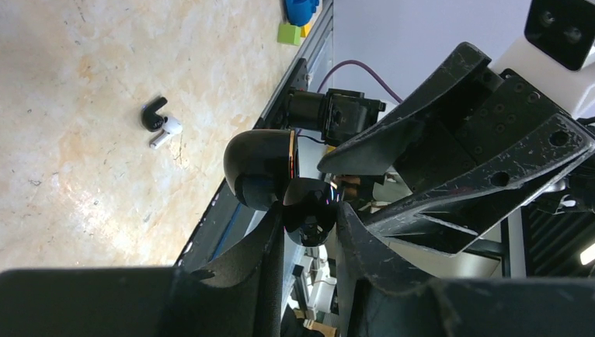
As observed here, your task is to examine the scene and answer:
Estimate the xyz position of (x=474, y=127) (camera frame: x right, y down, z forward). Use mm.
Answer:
(111, -26, 206)

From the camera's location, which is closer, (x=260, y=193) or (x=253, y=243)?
(x=253, y=243)

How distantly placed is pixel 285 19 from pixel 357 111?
0.563 feet

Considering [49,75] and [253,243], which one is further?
[49,75]

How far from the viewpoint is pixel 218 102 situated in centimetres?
36.5

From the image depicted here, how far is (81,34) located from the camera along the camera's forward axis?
0.655 feet

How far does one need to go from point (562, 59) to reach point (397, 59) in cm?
62.9

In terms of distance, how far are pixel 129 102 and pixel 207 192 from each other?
6.16 inches

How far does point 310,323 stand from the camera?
1134mm

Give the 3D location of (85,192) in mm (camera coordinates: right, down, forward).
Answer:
(-140, 16, 226)

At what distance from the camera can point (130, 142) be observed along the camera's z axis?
254 millimetres

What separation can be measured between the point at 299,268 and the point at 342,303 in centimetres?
79.9

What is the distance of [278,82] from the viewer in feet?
1.709

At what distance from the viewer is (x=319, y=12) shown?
0.645m

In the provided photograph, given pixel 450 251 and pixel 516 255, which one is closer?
pixel 450 251

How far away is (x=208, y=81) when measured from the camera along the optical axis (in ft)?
1.105

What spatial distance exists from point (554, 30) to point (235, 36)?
0.293m

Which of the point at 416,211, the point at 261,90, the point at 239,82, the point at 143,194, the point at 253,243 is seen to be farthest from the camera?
the point at 261,90

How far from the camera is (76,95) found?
20.5cm

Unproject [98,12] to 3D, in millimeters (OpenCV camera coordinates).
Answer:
(-121, -95, 207)

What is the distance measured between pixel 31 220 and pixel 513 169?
26.6cm

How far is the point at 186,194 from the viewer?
1.116 ft

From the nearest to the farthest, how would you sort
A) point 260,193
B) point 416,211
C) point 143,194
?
point 260,193 → point 416,211 → point 143,194
